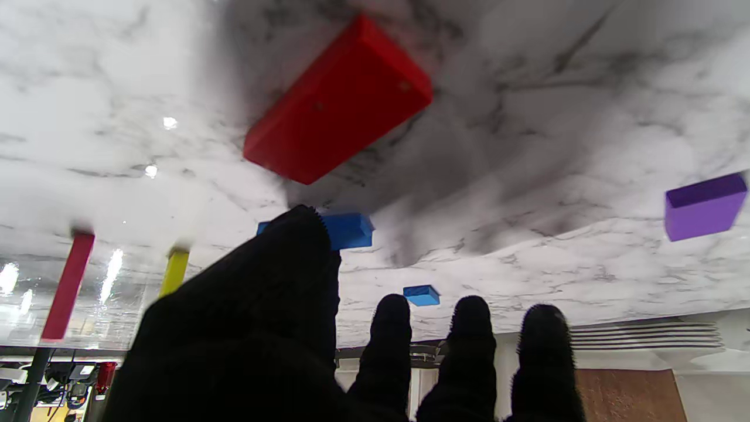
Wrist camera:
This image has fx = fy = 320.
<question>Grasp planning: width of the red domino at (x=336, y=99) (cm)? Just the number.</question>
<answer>2.0</answer>
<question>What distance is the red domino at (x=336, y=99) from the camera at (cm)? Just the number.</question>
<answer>6.2</answer>
